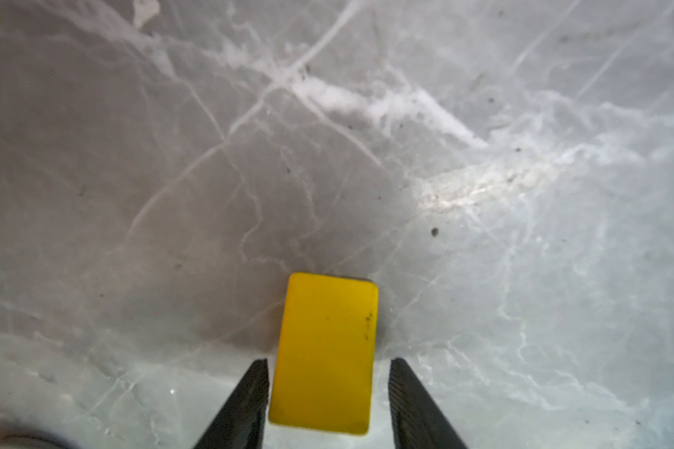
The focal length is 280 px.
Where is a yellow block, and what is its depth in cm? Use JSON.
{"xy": [323, 367], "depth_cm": 8.4}
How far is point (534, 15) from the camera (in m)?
0.06
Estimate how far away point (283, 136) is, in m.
0.07
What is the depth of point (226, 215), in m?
0.08
